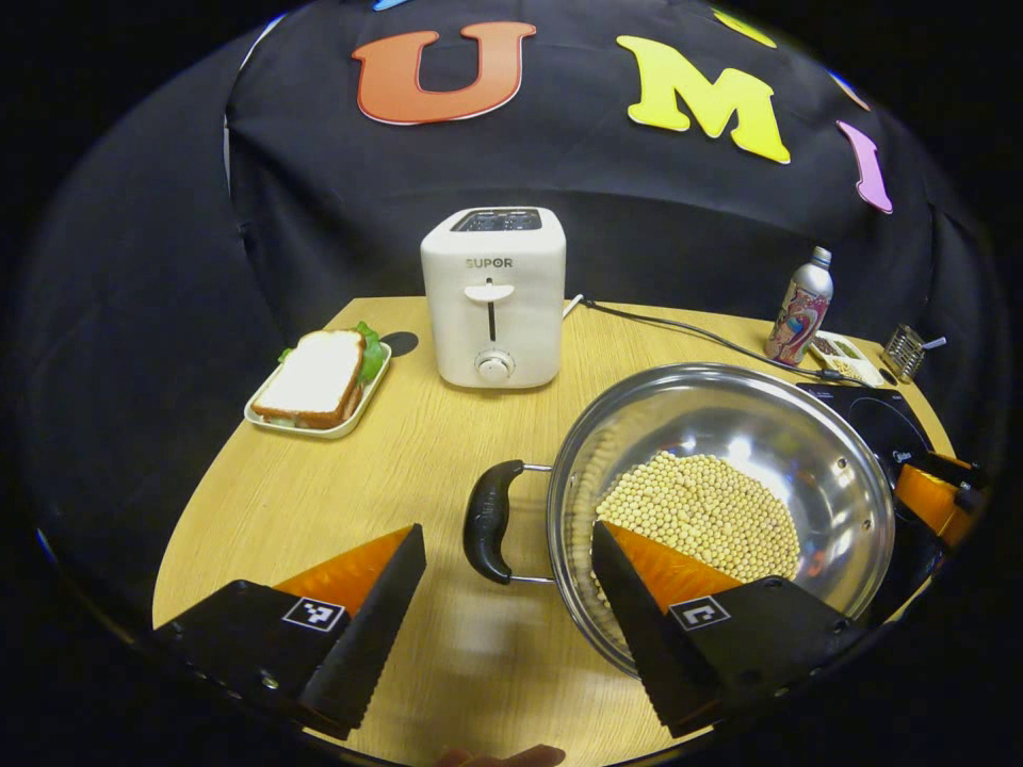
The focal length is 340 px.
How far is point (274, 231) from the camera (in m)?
0.431
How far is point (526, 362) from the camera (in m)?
0.294
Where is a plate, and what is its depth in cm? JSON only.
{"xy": [255, 419], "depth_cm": 25.5}
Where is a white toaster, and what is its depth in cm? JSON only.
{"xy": [491, 251], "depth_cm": 22.5}
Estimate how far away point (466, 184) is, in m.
0.431
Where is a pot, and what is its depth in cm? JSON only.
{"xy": [695, 408], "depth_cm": 23.4}
